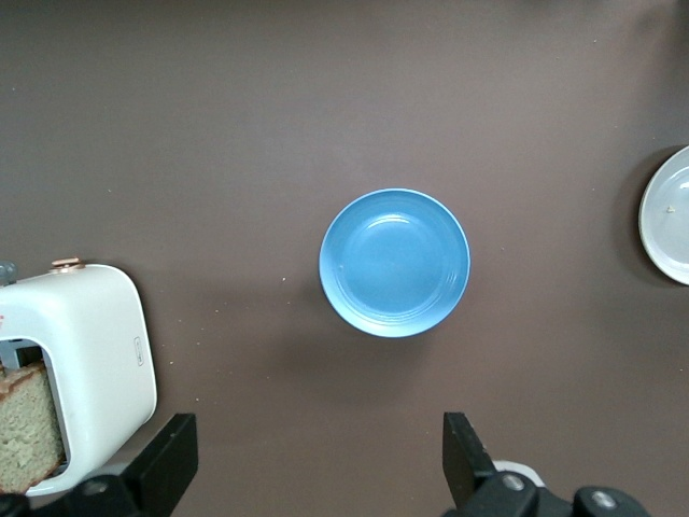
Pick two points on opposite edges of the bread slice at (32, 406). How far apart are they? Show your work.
Actual span ≈ 11.5 cm
Opposite edges: (32, 363), (32, 485)
Apparent span = 485 - 363 = 122 px
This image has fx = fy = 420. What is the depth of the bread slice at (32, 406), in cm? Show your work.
Depth = focal length * actual span / apparent span = 420 * 11.5 / 122 = 39.6 cm
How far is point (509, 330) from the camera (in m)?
0.592
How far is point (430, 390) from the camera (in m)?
0.600
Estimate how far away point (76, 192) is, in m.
0.551
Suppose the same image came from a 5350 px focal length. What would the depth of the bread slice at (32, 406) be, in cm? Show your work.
Depth = focal length * actual span / apparent span = 5350 * 11.5 / 122 = 504.3 cm
